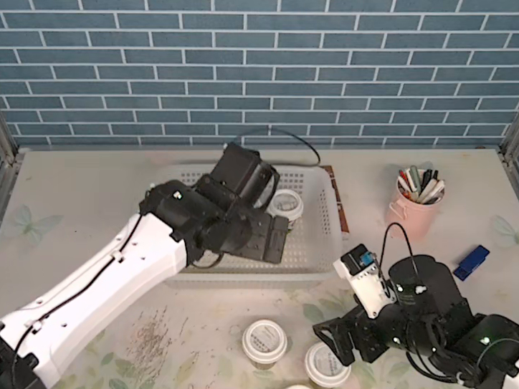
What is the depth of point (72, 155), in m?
1.226
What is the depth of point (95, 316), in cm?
47.9
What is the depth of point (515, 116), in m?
1.210
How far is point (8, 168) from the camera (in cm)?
125.4
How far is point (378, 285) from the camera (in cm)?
70.0
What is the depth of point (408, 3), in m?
0.993
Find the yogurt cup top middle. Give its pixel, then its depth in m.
(263, 343), 0.863 m
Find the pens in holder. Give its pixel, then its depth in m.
(423, 185), 1.039 m
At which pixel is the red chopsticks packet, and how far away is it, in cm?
(343, 218), 109.1 cm
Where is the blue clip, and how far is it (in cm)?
(469, 263), 101.0 cm
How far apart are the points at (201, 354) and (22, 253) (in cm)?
42.4
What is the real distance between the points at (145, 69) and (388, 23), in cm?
49.7
